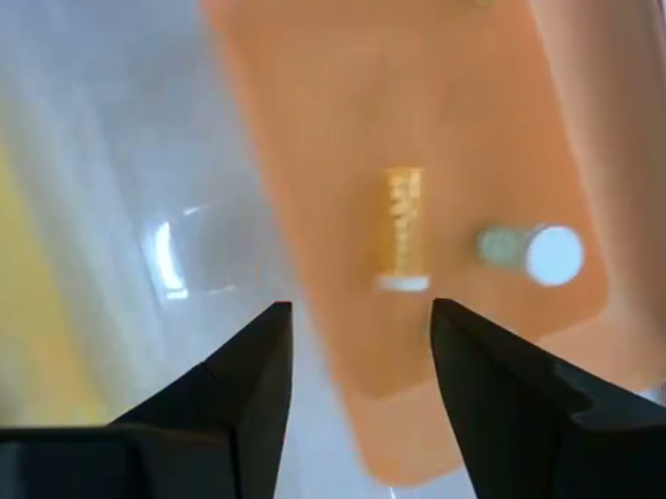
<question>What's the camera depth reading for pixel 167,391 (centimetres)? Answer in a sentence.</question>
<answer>The camera sees pixel 167,391 at a depth of 6.7 centimetres.</answer>
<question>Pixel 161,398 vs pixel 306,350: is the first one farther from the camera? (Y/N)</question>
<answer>N</answer>
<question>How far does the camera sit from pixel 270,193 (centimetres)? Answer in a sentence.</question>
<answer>The distance between the lens and pixel 270,193 is 24.9 centimetres.</answer>
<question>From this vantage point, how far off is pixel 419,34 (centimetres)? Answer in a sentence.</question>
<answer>Pixel 419,34 has a depth from the camera of 25.0 centimetres.</answer>
